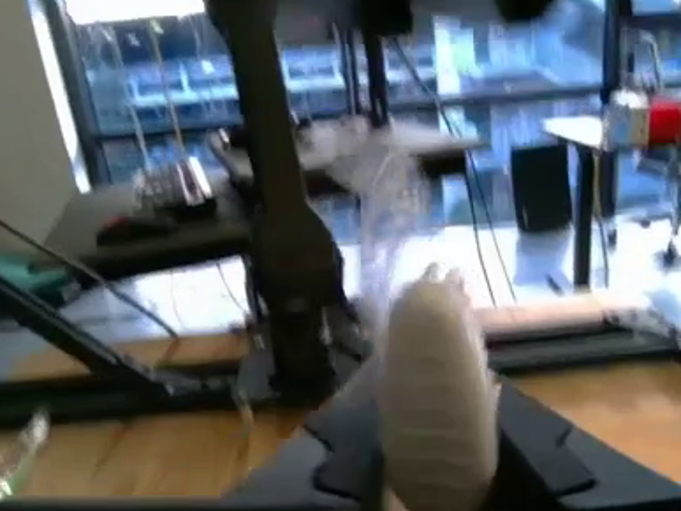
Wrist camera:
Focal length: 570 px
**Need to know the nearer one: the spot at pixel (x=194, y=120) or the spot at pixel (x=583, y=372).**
spot at pixel (x=583, y=372)

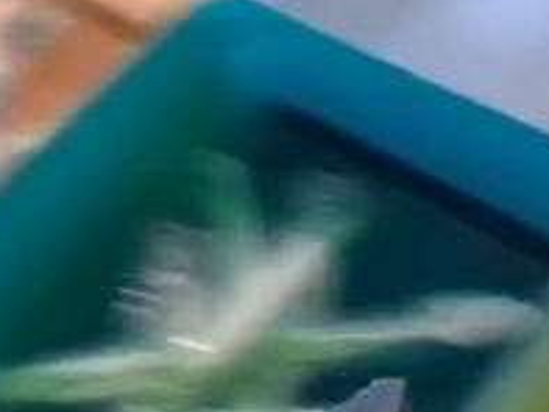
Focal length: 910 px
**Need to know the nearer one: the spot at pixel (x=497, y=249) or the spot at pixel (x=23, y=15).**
spot at pixel (x=497, y=249)

